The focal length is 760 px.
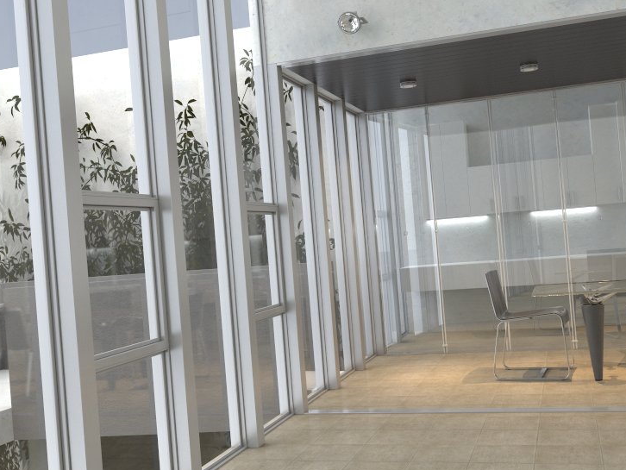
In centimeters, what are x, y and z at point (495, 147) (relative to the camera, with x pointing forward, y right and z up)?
(809, 193, 93)

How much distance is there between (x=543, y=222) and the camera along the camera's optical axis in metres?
7.91

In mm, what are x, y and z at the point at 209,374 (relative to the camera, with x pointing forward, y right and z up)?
(4644, -629, -847)

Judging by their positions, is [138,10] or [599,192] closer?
[138,10]

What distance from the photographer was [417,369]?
24.2 ft

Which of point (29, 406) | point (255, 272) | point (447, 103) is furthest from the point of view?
point (447, 103)

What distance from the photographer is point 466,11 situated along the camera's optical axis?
5422 mm

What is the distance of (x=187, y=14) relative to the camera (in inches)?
187

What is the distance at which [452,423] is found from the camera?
5214 millimetres

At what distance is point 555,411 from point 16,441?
3.65m

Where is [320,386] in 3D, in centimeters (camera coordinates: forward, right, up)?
(663, 6, -132)

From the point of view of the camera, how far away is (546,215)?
7.89 m

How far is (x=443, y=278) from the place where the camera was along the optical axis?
8.23m

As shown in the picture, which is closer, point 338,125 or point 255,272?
point 255,272

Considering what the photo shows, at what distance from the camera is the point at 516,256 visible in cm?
802

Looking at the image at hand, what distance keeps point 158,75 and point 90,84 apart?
52cm

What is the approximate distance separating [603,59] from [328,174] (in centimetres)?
267

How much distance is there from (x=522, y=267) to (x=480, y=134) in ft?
4.84

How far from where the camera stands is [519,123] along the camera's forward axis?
26.2 ft

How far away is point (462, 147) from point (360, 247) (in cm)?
152

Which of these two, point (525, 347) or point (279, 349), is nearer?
point (279, 349)

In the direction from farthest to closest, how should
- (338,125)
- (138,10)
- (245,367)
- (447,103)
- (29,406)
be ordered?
(447,103) → (338,125) → (245,367) → (138,10) → (29,406)

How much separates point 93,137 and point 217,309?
1.55m
